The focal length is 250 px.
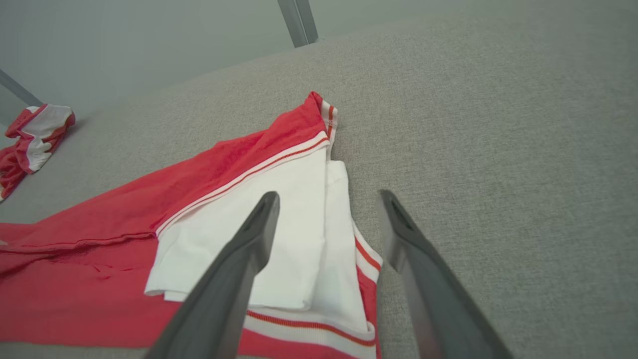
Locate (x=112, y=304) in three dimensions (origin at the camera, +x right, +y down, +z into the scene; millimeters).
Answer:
(-157, 96, 182)

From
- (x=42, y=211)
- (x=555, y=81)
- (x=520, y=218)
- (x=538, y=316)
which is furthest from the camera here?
(x=42, y=211)

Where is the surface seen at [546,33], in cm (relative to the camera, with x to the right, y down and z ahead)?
(23.4, -14.9, 23.8)

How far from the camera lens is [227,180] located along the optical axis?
21.6 centimetres

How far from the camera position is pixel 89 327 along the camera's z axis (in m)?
0.18

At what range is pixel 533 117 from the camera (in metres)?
0.18

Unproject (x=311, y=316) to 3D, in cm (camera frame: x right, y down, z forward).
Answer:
(-0.3, 7.8, 13.7)

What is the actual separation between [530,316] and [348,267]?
0.10 m

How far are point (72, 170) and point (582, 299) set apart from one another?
0.53 m

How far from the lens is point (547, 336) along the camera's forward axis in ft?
0.38

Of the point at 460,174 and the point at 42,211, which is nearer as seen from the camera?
the point at 460,174

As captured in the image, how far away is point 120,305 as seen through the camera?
0.593 ft

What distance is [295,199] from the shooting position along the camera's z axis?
7.27 inches

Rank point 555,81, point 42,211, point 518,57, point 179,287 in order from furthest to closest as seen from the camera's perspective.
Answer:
point 42,211, point 518,57, point 555,81, point 179,287

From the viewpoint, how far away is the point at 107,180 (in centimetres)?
28.4

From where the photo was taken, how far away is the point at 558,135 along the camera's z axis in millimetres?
170

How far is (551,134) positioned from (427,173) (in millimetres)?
94

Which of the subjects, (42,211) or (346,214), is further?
(42,211)

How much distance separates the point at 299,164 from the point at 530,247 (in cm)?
16.0

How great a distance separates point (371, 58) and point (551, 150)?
0.648ft

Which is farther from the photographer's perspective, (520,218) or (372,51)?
(372,51)

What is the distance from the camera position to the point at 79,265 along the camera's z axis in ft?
0.71

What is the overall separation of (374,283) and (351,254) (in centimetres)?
2.1
